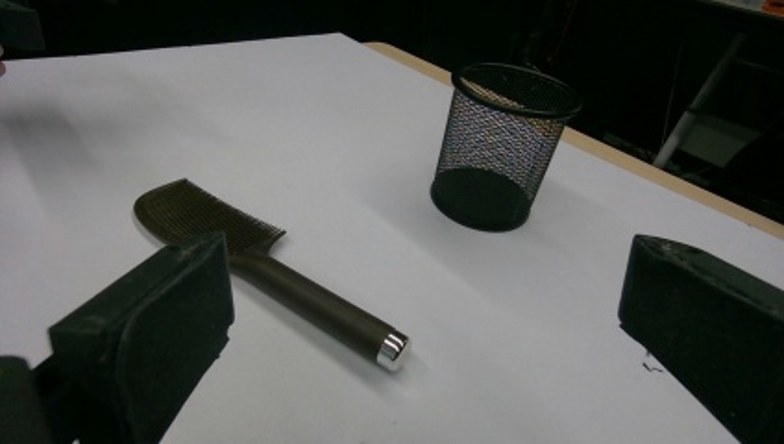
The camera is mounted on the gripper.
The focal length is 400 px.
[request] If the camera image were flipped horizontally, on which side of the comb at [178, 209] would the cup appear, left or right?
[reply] Left.
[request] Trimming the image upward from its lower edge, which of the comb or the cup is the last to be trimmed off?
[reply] The cup.
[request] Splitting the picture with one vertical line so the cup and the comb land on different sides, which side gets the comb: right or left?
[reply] Left.
